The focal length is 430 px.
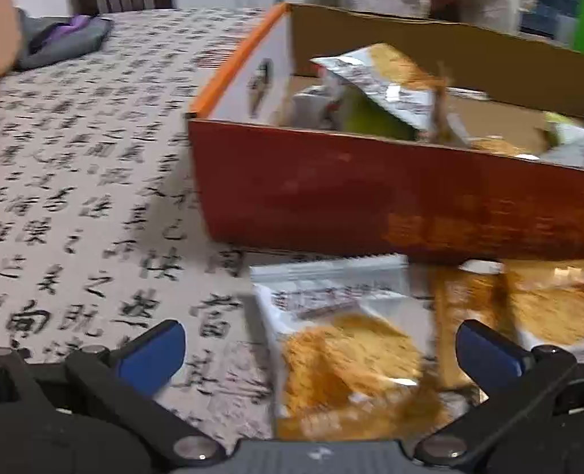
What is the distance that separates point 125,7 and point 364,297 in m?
0.97

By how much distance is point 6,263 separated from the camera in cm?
20.1

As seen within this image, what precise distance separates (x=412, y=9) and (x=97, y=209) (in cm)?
93.3

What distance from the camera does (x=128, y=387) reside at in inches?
3.10

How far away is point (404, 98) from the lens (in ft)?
0.62

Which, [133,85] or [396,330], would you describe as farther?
[133,85]

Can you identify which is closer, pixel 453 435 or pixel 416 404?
pixel 453 435

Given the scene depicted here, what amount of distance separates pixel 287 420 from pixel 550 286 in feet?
0.39

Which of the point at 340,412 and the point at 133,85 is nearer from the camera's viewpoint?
the point at 340,412

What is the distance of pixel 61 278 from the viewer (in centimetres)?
19.6

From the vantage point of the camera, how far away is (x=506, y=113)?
1.101 ft

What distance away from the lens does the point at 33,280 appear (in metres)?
0.19

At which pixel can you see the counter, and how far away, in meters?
[40, 209], 0.235 meters

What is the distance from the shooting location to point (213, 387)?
15.8 centimetres

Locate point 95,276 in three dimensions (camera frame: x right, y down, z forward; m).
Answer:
(-0.099, 0.020, 0.198)

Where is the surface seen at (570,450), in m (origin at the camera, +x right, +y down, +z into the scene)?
(0.043, 0.034, 0.050)

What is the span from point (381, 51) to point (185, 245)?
0.15 metres

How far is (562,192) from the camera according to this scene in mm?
156
